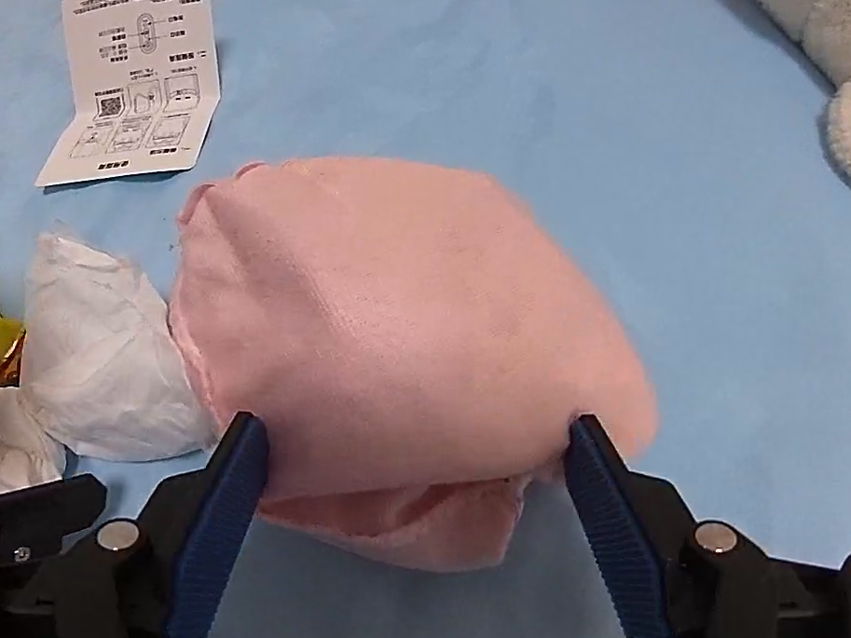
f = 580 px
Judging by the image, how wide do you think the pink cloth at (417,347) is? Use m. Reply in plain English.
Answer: Side to side, the width of the pink cloth at (417,347) is about 0.076m.
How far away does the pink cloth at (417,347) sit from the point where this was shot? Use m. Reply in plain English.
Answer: The distance between the lens and the pink cloth at (417,347) is 0.105m.
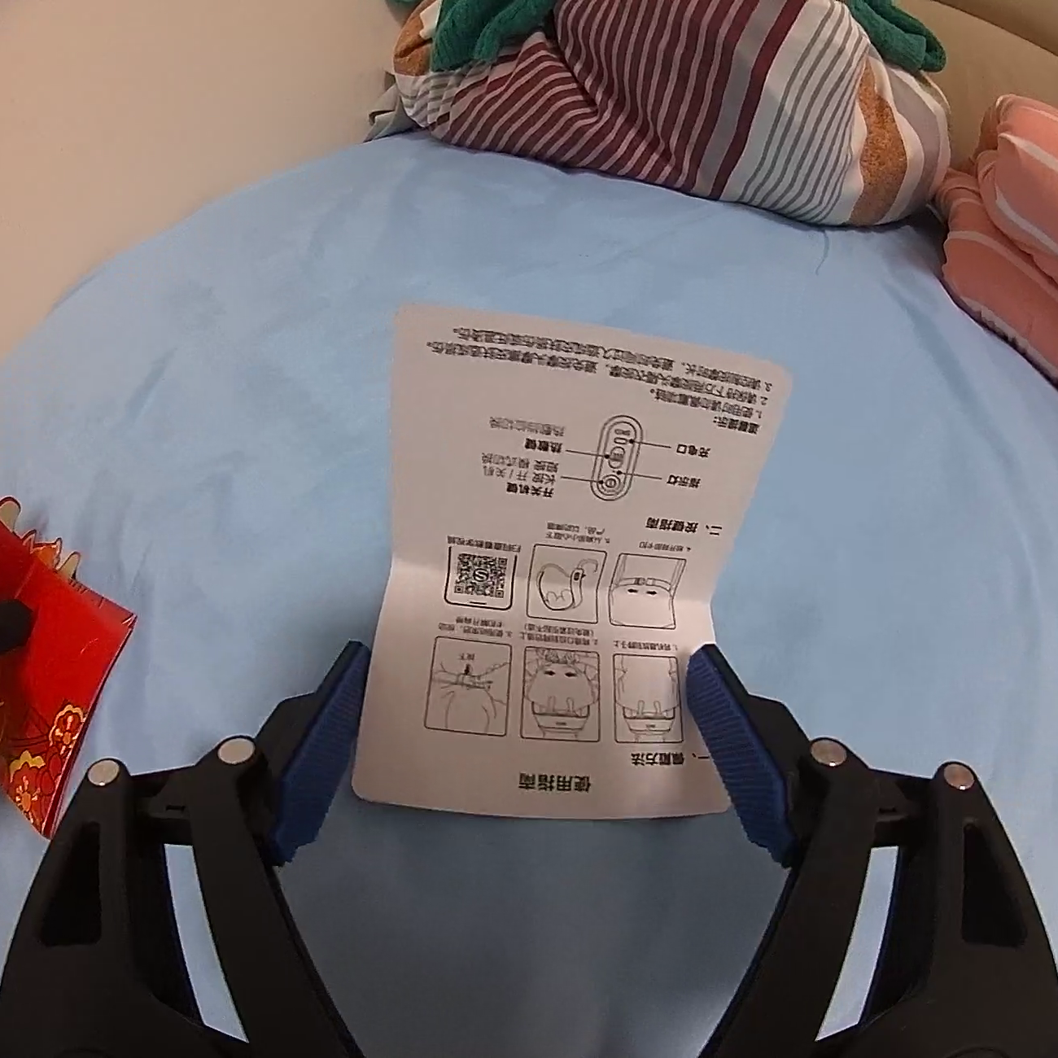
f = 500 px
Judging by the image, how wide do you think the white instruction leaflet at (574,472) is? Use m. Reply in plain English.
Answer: Side to side, the width of the white instruction leaflet at (574,472) is about 0.084m.
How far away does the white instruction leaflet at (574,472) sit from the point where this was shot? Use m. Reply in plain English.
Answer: The distance between the lens and the white instruction leaflet at (574,472) is 0.113m.
